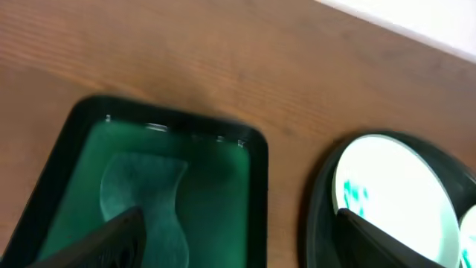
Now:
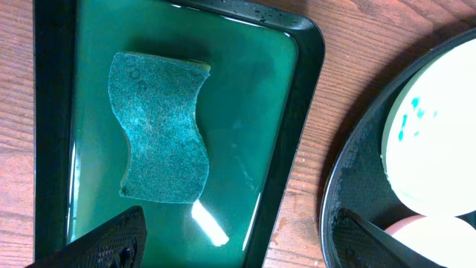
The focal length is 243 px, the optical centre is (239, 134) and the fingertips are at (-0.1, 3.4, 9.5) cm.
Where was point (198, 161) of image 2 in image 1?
[178, 246]
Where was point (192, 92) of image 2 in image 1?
[173, 181]
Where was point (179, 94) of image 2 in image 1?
[163, 182]
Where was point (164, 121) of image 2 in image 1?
[148, 205]
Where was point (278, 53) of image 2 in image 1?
[236, 158]
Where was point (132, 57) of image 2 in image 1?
[127, 155]
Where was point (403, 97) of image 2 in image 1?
[335, 180]
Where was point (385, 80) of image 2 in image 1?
[318, 173]
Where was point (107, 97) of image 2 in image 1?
[98, 189]
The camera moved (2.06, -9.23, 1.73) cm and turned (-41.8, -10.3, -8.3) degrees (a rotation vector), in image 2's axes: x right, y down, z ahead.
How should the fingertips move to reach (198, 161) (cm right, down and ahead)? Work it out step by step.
Same point in image 1: (178, 246)
Lens distortion: small
With the camera's turn undone = (178, 246) rotated by (41.8, 10.3, 8.3) degrees = (225, 53)
Disparity in y = 53 - 161 = -108 px
Pixels from centre = 53 - 134 = -81 px
Depth = (focal length * move down - pixels from centre * move ahead) / disparity = (243 * (-9.23) - (-81) * 1.73) / (-108) = (-2242.89 - (-140.13)) / (-108) = -2102.76 / (-108) = 19.5 cm
Right of the camera = (x - centre x) * depth / focal length = (198 - 239) * 19.5 / 243 = -3.3 cm
Down from the camera = (y - centre y) * depth / focal length = (161 - 134) * 19.5 / 243 = 2.2 cm
Offset = (right, down, depth) - fingertips = (-3.3, 2.2, 19.5) - (-0.1, 3.4, 9.5) = (-3.2, -1.2, 10.0) cm
Is that point where the fingertips would close? no
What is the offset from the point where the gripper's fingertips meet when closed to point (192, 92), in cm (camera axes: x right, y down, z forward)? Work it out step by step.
Same point in image 1: (173, 181)
Lens distortion: small
With the camera's turn undone = (173, 181) rotated by (41.8, 10.3, 8.3) degrees = (221, -18)
Disparity in y = -18 - 92 = -110 px
Pixels from centre = -18 - 134 = -152 px
Depth = (focal length * move down - pixels from centre * move ahead) / disparity = (243 * (-9.23) - (-152) * 1.73) / (-110) = (-2242.89 - (-262.96)) / (-110) = -1979.93 / (-110) = 18.0 cm
Right of the camera = (x - centre x) * depth / focal length = (192 - 239) * 18.0 / 243 = -3.5 cm
Down from the camera = (y - centre y) * depth / focal length = (92 - 134) * 18.0 / 243 = -3.1 cm
Offset = (right, down, depth) - fingertips = (-3.5, -3.1, 18.0) - (-0.1, 3.4, 9.5) = (-3.4, -6.5, 8.5) cm
Is that point where the fingertips would close? no
